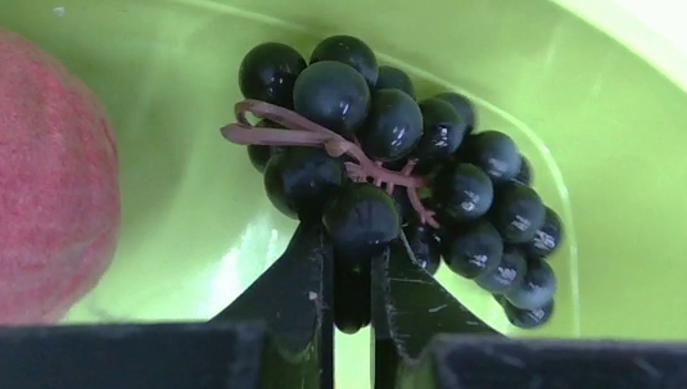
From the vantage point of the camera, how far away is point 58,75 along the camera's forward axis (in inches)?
4.29

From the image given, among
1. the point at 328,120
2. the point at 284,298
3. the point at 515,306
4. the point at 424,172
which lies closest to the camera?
the point at 284,298

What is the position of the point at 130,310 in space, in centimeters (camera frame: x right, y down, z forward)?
(-6.1, 3.3, 16.4)

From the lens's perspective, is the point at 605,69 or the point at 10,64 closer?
the point at 10,64

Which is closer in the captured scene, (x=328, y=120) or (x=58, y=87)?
(x=58, y=87)

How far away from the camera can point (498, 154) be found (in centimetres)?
16.2

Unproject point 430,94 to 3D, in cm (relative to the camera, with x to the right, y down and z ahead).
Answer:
(2.9, -3.4, 18.4)

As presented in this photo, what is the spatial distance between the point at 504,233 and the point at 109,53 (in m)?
0.122

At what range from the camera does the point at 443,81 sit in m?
0.174

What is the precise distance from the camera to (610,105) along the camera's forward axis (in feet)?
0.531

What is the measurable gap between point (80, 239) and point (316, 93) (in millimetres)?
60

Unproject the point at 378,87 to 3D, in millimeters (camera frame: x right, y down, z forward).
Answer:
(10, -29, 150)

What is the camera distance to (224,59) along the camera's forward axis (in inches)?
6.43

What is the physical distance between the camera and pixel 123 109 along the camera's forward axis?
0.152m

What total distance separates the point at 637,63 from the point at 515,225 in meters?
0.055

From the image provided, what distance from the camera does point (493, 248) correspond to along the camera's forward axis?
15.9 cm

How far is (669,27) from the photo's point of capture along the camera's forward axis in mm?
265

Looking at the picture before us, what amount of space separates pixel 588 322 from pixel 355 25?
14.8 cm

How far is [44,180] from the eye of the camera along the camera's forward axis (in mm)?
96

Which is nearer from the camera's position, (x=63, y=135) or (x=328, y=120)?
(x=63, y=135)

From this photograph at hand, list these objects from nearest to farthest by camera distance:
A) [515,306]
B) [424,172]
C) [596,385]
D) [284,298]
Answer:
1. [596,385]
2. [284,298]
3. [424,172]
4. [515,306]

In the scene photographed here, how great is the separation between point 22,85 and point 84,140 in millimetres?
15

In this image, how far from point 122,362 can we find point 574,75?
145mm
